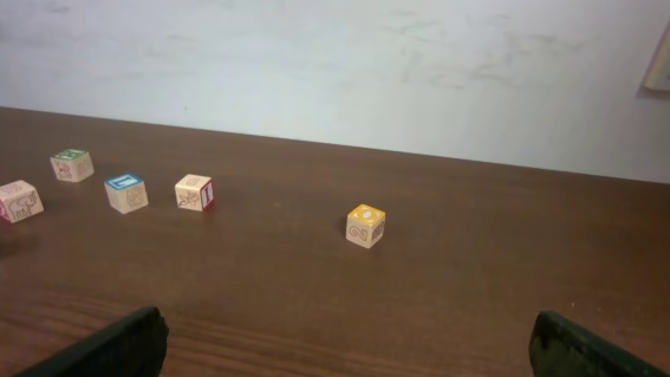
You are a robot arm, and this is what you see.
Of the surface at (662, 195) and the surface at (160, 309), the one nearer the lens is the surface at (160, 309).
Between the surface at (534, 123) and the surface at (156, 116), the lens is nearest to the surface at (534, 123).
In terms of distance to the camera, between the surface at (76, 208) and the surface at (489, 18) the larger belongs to the surface at (489, 18).
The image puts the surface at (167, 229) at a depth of 41.1 cm.
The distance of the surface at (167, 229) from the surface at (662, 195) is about 67.8 cm.
